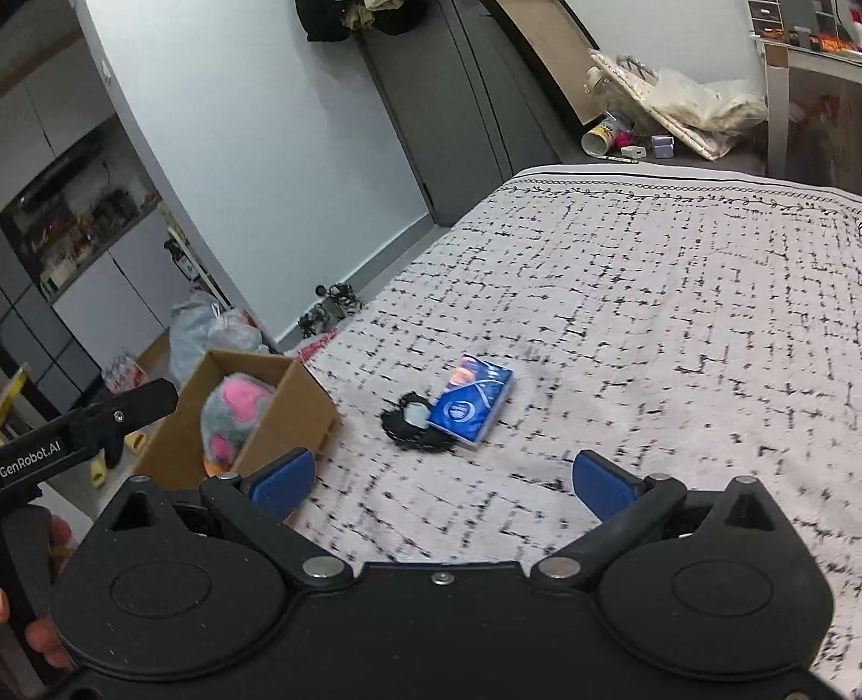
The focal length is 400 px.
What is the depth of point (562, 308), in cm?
40.2
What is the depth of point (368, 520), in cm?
31.0
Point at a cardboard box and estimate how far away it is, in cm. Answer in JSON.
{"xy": [300, 417], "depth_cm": 34.5}
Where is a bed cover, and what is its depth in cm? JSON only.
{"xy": [674, 319], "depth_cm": 32.8}
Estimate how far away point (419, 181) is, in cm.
169.7
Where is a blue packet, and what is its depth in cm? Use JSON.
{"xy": [465, 409], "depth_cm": 33.8}
